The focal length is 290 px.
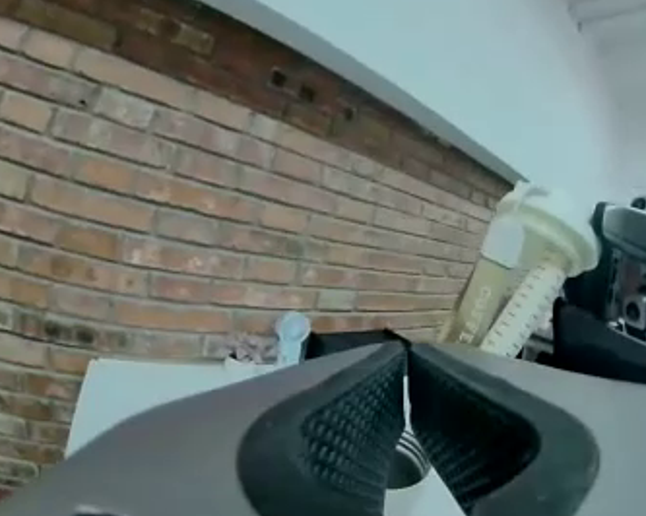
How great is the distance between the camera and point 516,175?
894 millimetres

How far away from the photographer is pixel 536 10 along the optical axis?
787mm

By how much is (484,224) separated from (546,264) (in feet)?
3.32

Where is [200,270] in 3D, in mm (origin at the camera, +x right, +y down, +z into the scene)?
(-242, 29, 593)

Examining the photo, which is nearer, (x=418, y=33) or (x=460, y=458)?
(x=460, y=458)

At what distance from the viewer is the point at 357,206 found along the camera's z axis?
28.98 inches

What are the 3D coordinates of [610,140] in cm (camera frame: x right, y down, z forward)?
(243.5, -94.0, 160.6)

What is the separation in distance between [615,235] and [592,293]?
10.4cm

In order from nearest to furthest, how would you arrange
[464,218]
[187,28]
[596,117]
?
[187,28], [464,218], [596,117]

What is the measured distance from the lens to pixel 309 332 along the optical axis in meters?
0.73

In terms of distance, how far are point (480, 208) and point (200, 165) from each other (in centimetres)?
94.4

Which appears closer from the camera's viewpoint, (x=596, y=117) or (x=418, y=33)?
(x=418, y=33)

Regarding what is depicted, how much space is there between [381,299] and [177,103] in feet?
2.24

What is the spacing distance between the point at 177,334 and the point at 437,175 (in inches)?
32.05

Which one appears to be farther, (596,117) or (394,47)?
(596,117)

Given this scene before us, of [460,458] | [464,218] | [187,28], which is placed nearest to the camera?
[460,458]

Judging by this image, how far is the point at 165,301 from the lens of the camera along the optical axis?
1.878 ft

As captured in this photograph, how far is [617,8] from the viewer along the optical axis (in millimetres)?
772

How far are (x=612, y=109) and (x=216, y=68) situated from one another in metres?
3.18

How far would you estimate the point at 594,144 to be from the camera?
4.430ft

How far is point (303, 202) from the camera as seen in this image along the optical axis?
2.183ft

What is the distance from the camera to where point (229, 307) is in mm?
633

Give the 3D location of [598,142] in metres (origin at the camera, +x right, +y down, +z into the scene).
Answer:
(1.967, -0.783, 1.405)
